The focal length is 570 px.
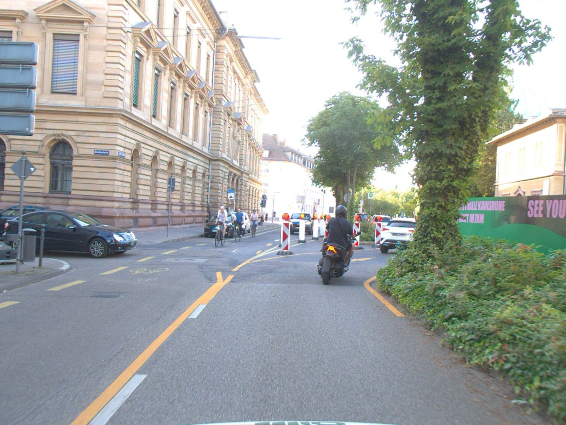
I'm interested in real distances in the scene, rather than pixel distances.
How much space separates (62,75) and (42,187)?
5294mm

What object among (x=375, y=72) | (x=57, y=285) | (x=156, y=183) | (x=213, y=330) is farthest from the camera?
(x=156, y=183)

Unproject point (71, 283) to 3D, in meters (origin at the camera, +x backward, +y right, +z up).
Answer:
(-12.26, -4.57, -1.46)

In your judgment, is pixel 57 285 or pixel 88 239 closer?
pixel 57 285

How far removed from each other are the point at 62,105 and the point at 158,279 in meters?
17.3

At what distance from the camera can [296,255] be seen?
2095 cm

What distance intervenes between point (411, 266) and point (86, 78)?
840 inches

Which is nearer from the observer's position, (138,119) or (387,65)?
(387,65)

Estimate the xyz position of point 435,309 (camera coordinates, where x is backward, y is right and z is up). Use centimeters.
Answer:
(-821, 218, -132)

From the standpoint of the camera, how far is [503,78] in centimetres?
1062

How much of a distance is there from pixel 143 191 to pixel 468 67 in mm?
23581

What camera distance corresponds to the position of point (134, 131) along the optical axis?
29345mm

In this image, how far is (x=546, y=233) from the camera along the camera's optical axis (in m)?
12.2

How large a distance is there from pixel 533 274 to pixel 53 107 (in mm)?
24103

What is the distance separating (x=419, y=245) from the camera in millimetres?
11078

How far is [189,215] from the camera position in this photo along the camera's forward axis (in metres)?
41.8

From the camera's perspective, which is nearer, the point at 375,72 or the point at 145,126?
the point at 375,72

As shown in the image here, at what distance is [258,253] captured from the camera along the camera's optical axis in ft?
69.6

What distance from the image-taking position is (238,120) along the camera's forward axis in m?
56.7

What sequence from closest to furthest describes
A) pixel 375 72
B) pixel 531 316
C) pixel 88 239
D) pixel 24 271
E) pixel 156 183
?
pixel 531 316, pixel 375 72, pixel 24 271, pixel 88 239, pixel 156 183

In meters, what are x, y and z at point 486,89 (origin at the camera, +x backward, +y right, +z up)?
(-10.90, 3.86, 2.23)

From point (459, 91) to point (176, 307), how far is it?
6.23m

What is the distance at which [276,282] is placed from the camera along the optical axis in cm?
1272
